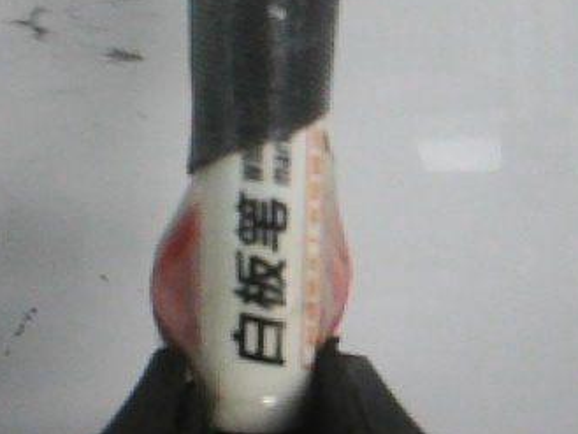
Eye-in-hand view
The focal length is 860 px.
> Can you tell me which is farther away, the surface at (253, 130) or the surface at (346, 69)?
The surface at (346, 69).
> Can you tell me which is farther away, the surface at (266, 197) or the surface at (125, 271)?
The surface at (125, 271).
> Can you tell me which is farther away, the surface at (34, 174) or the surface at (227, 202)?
The surface at (34, 174).
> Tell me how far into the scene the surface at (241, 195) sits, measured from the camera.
10.1 cm.
